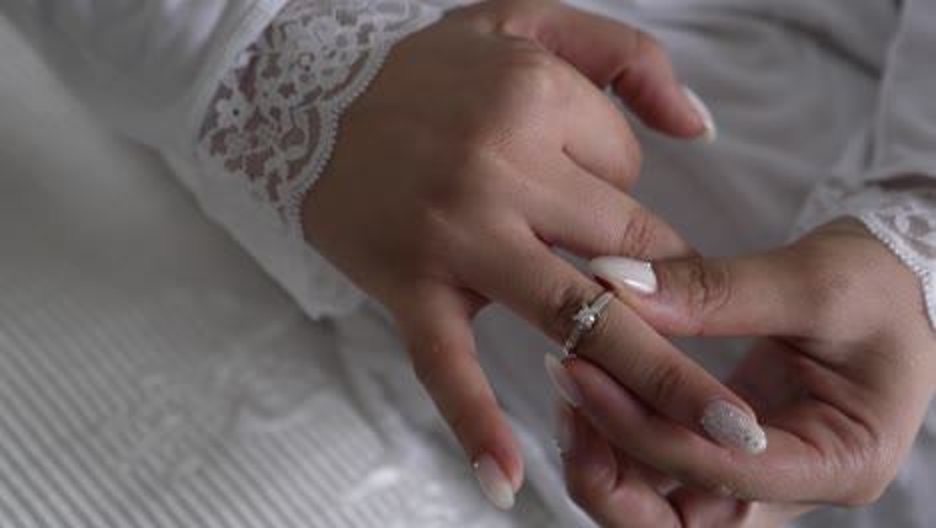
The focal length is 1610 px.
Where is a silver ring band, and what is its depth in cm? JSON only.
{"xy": [587, 319], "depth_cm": 39.8}
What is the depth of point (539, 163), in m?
0.42
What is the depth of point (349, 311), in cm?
47.8
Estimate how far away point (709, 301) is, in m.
0.40
